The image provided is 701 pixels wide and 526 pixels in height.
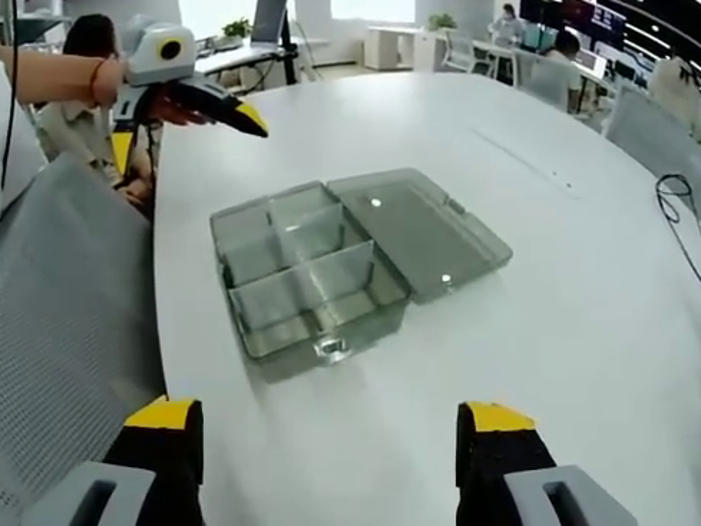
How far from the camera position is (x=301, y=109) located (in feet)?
1.938

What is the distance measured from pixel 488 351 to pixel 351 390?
0.111m

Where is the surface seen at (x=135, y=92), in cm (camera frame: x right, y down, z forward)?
(-21.3, -17.6, 21.4)

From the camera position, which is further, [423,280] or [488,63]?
[488,63]

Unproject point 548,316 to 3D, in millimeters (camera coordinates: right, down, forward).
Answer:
(184, 47, 235)

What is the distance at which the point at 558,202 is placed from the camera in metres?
0.363

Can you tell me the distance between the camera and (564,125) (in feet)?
2.153

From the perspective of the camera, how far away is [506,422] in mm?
115

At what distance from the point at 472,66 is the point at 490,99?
282.4cm

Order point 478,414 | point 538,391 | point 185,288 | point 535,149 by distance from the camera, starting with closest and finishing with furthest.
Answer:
point 478,414 < point 538,391 < point 185,288 < point 535,149

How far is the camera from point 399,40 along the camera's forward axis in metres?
3.746

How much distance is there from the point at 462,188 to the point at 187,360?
367mm

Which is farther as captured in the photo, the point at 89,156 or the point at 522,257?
the point at 89,156

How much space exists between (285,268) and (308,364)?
102 mm

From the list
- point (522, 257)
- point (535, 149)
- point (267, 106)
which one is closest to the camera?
point (522, 257)

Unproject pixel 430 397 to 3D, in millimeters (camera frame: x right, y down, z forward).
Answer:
(57, 93, 192)

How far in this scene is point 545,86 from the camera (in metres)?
1.325

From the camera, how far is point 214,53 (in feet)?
6.797

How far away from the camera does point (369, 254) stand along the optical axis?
0.231 metres

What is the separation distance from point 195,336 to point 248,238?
93 mm

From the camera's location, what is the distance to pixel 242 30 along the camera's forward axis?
2.307m

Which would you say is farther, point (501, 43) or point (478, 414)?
point (501, 43)

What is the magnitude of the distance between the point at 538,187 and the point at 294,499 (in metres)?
0.480
